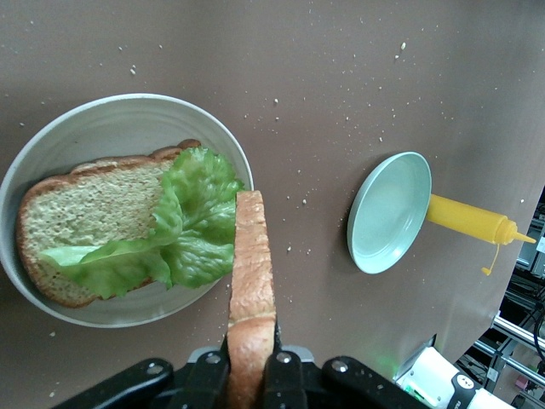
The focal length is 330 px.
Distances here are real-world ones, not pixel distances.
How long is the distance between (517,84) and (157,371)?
2.900ft

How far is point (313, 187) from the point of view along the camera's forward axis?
0.414 m

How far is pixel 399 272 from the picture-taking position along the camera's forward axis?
0.651m

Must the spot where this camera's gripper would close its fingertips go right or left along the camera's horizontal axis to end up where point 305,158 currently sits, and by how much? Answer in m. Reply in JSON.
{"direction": "right", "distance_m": 0.046}

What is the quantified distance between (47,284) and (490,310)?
1.491 meters

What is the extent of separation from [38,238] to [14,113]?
0.083 m

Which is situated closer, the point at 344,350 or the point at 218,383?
the point at 218,383

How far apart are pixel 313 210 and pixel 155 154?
0.224m

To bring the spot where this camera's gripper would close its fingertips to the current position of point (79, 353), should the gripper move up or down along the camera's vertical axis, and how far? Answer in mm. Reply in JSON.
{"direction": "down", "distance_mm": 69}

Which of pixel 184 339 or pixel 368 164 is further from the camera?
pixel 368 164

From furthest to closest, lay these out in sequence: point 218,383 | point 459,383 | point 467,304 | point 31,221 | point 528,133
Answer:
point 467,304
point 528,133
point 459,383
point 31,221
point 218,383

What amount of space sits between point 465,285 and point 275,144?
876 millimetres

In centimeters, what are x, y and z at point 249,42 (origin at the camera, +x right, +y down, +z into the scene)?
(-2.4, -15.1, 29.8)

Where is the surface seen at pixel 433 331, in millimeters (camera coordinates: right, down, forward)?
(443, 343, 915)

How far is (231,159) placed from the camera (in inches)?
12.08

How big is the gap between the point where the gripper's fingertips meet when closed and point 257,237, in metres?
0.048

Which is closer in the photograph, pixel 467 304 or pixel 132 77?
pixel 132 77

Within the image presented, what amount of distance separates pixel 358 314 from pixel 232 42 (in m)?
0.502

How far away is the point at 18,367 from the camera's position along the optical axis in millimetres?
268

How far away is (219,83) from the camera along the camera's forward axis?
294 millimetres

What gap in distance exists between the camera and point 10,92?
210 mm

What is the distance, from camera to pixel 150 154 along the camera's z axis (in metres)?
0.271

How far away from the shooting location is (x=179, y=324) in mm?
355

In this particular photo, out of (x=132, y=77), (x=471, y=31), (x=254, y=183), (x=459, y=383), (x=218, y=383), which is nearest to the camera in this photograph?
(x=218, y=383)

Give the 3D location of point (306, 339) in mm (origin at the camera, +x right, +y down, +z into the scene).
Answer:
(49, 208, 521)

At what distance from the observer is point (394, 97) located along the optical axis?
17.99 inches

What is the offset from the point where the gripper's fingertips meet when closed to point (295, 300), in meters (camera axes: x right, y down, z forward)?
(0.038, 0.069, 0.304)
